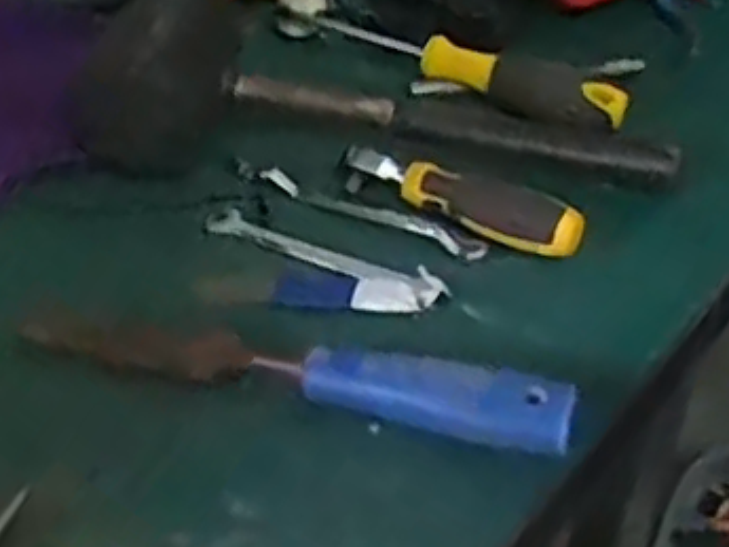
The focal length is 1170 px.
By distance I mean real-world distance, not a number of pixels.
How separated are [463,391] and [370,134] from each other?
0.577ft

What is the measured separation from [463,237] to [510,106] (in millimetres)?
113

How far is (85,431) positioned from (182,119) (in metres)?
0.182

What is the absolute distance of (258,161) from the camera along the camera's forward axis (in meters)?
0.584

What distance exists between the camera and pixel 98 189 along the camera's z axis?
1.838 ft

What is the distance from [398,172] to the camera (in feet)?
1.853

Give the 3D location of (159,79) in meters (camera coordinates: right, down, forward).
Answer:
(-0.098, -0.093, 0.560)

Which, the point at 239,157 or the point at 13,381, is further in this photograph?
the point at 239,157

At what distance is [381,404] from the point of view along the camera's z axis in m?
0.452

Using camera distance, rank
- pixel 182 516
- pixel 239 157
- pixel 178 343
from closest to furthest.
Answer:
pixel 182 516, pixel 178 343, pixel 239 157

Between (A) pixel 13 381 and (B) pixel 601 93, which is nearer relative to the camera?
(A) pixel 13 381

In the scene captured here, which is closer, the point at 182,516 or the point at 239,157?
the point at 182,516

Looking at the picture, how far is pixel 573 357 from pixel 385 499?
0.388 ft

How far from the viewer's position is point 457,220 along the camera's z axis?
1.803ft

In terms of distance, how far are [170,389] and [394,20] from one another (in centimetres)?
31.9

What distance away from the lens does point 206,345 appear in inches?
18.96

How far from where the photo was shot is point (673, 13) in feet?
2.408

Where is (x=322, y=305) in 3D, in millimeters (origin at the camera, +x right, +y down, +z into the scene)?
(-18, 14, 510)

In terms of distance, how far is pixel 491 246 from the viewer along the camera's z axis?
1.777ft

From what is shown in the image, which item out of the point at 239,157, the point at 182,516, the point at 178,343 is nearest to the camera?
the point at 182,516

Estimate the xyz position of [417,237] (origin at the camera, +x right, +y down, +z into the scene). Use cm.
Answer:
(2.5, -1.7, 54.5)

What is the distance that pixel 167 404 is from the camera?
46.1cm

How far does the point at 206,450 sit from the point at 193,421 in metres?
0.015
